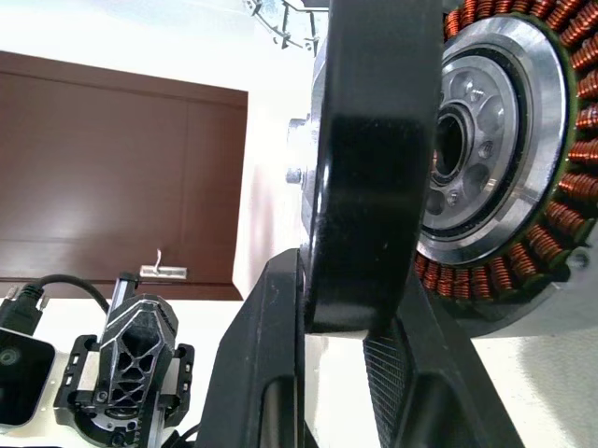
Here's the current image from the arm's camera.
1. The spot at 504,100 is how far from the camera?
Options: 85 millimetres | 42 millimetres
85 millimetres
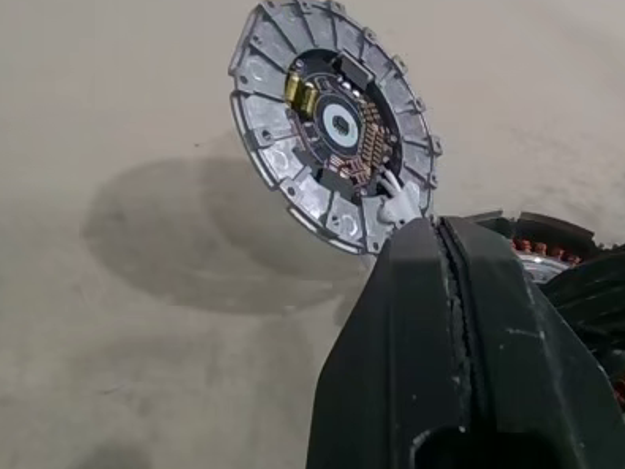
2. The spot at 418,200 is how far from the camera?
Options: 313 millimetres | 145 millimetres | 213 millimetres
213 millimetres
